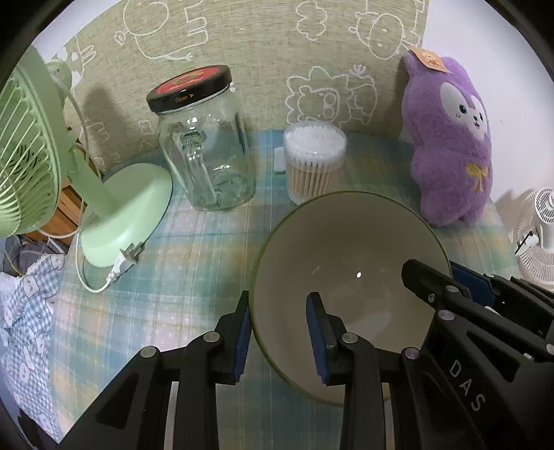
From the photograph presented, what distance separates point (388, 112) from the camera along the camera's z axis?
0.238 metres

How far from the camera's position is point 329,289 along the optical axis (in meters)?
0.149

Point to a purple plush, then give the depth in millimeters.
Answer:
(450, 145), 151 millimeters

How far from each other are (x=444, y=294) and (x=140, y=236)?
274 millimetres

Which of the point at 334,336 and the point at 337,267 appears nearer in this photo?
the point at 334,336

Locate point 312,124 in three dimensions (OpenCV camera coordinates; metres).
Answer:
(0.031, -0.111, 0.180)

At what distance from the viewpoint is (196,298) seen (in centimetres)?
18.2

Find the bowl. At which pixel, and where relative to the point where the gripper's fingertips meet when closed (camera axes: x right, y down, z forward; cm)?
(346, 263), offset (4.9, -1.8, 1.9)

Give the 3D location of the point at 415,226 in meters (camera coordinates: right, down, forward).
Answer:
(0.091, -0.010, 0.121)

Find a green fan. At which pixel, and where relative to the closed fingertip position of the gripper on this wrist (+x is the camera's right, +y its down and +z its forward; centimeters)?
(114, 204), offset (-22.1, -8.4, 8.9)

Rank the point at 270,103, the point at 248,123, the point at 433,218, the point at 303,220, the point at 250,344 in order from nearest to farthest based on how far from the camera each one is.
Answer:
the point at 303,220
the point at 250,344
the point at 433,218
the point at 270,103
the point at 248,123

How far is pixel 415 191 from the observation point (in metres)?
0.229

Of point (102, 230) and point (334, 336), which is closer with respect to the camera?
point (334, 336)

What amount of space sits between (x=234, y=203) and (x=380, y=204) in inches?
5.81

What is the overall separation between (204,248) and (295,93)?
0.223 metres

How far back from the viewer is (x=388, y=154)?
26.1 centimetres

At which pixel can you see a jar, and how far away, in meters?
(204,152), 0.144 meters

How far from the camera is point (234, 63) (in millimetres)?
188

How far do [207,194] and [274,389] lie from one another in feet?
0.605

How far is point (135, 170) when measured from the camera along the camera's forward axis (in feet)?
0.835

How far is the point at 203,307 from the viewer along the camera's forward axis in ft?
0.584

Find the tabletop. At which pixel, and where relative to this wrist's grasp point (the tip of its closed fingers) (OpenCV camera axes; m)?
(194, 263), offset (-0.084, -0.013, 0.069)
